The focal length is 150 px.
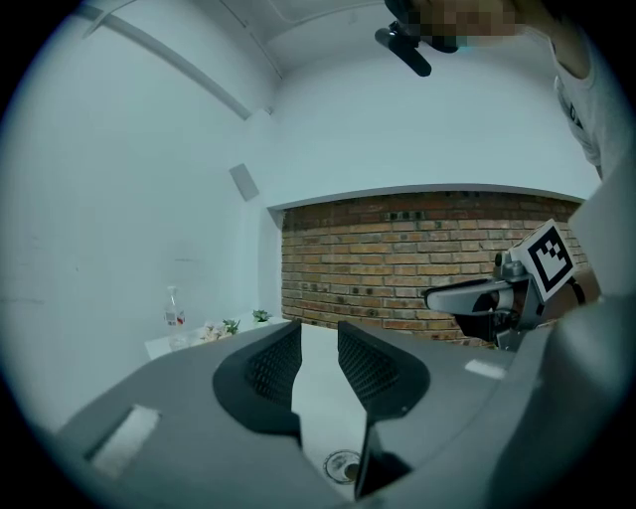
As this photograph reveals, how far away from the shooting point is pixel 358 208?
2.707 feet

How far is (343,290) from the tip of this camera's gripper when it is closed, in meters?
0.755

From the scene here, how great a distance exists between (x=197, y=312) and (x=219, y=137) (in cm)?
100.2

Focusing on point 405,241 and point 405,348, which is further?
point 405,241

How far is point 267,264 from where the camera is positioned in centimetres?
91.1

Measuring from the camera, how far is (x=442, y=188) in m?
0.566

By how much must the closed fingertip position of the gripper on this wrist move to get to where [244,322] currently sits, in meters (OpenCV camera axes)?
(-0.377, 0.303, 0.554)

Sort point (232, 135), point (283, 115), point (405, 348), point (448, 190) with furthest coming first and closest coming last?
point (283, 115), point (232, 135), point (448, 190), point (405, 348)

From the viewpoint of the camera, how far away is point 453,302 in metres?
0.137

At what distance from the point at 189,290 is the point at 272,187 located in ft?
2.461

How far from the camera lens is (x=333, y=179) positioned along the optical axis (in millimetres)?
734

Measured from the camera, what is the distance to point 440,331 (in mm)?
604

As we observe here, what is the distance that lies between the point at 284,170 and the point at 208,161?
45.4cm

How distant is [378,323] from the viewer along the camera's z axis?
742 mm

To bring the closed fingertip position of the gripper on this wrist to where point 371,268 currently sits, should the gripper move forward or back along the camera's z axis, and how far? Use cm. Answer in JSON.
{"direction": "forward", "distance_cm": 67.1}

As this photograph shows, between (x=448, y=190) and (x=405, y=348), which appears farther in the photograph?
(x=448, y=190)

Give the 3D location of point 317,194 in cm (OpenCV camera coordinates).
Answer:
(-0.7, -30.6, 76.8)

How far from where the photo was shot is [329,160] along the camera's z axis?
2.443 ft

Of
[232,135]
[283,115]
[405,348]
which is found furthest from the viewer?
[283,115]

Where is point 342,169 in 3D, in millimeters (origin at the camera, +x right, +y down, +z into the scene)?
(123, -428, 716)

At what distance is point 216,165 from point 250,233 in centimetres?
45.7

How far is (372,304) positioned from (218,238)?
0.925 meters

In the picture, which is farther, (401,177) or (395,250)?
(395,250)

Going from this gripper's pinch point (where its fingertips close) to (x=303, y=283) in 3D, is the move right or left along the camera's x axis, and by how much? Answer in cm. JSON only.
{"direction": "left", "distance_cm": 10.4}

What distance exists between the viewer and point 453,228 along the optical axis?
611mm

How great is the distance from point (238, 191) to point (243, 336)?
1005 millimetres

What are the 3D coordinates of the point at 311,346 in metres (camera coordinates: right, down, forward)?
(-0.026, 0.348, 0.494)
